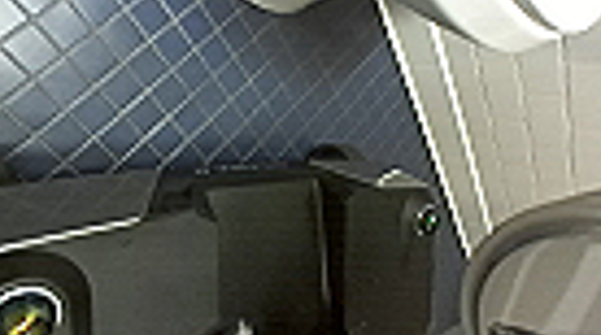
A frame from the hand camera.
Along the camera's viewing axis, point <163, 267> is 36.5 centimeters out.
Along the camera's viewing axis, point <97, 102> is 55.1 centimeters out.
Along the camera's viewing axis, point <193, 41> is 62.7 centimeters out.
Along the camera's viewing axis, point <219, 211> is 45.0 centimeters out.
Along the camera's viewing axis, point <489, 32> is 39.5 centimeters out.
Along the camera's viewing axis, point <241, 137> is 71.0 centimeters out.
